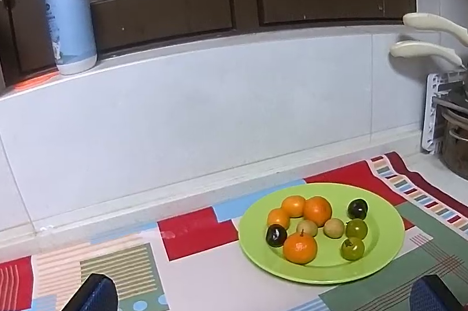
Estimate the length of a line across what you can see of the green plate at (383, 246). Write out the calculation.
Real size ≈ 21.9 cm
Edge pixels: (238, 234), (405, 234)
Size in the image = 405 - 238 = 167 px
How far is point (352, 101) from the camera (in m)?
0.584
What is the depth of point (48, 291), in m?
0.395
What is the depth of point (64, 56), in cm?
38.7
